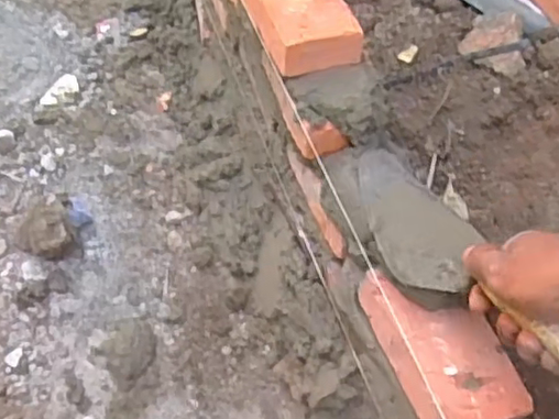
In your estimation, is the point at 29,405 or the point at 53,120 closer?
the point at 29,405

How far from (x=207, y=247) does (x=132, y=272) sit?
86mm

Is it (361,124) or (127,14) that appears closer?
(361,124)

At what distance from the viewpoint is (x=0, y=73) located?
955 mm

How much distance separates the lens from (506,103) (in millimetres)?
693

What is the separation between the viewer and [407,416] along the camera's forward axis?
591mm

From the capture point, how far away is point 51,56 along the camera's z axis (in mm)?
982

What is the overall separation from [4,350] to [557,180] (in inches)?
22.25

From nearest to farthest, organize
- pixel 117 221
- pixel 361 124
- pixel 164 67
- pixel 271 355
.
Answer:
pixel 361 124 < pixel 271 355 < pixel 117 221 < pixel 164 67

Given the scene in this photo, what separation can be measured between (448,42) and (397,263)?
0.303 meters

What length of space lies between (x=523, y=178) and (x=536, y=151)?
30 millimetres

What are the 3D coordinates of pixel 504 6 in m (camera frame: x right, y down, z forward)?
(0.238, -0.215, 0.729)

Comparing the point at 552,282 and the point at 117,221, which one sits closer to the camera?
the point at 552,282

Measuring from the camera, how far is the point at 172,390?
712 millimetres

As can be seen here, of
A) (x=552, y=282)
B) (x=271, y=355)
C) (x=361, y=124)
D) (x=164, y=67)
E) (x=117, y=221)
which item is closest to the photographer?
(x=552, y=282)

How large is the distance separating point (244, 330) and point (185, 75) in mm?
378

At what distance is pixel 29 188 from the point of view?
2.779 ft

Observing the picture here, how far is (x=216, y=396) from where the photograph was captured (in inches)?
27.88

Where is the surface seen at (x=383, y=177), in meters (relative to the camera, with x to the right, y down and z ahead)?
(0.097, -0.030, 0.653)

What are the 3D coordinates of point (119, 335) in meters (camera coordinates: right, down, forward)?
(-0.161, 0.127, 0.724)

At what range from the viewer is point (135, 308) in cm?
76.5

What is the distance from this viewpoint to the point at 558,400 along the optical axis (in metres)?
0.585

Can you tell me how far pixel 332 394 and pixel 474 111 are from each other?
0.315 m
